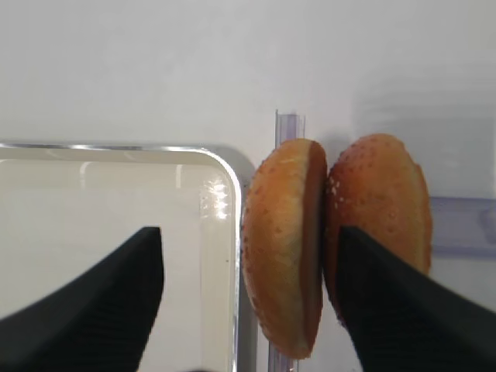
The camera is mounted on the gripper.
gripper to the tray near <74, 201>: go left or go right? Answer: Left.
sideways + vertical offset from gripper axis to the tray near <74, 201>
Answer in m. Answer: It's 0.121 m to the left and 0.047 m down.
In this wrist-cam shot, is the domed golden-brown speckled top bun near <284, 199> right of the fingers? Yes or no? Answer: Yes.
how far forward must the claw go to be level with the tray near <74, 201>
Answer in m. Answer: Still 0.137 m.
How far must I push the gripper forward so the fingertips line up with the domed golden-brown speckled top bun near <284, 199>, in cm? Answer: I'd say 1.7 cm.
